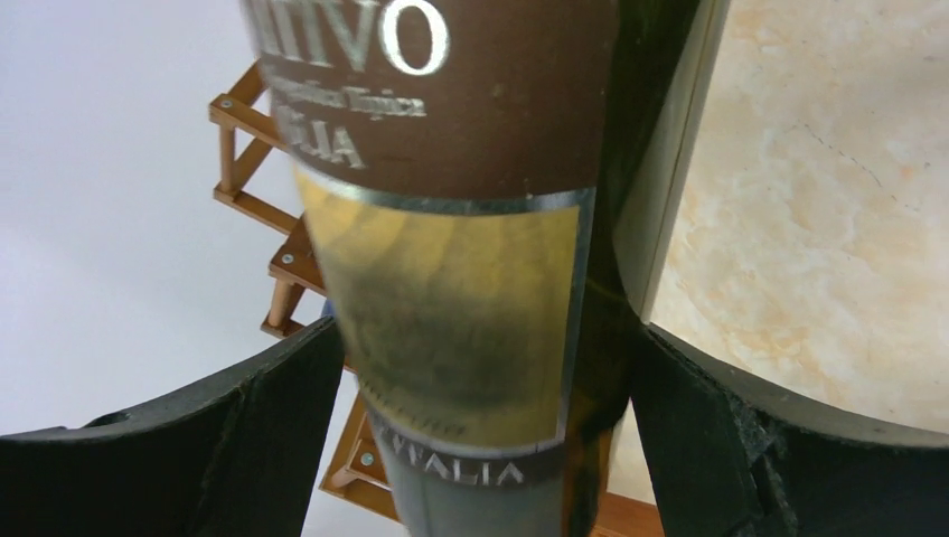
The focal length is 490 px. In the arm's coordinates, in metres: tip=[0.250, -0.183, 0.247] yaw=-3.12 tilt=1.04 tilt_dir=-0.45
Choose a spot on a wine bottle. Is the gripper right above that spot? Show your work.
Wine bottle: pixel (476, 116)
Spot straight below the gripper: (834, 200)
Error right in the picture ≈ 0.046 m, after correcting for the viewing angle (in raw pixels, the point is left of the landing spot)
Error up in the picture ≈ 0.073 m
Picture right, in the arm's axes = (cos(yaw), sin(yaw)) = (cos(-3.12), sin(-3.12)) = (-1.000, -0.022)
Picture up, in the arm's axes = (-sin(yaw), cos(yaw)) = (0.022, -1.000)
Move = error right * picture right + error up * picture up = 0.046 * (-1.000, -0.022) + 0.073 * (0.022, -1.000) = (-0.044, -0.074) m
Goal = tip + move = (0.250, -0.183) + (-0.044, -0.074) = (0.206, -0.257) m
Length of the move = sqrt((-0.044)^2 + (-0.074)^2) = 0.086 m
Lined up (within 0.02 m)? 0.086 >= 0.02, so no
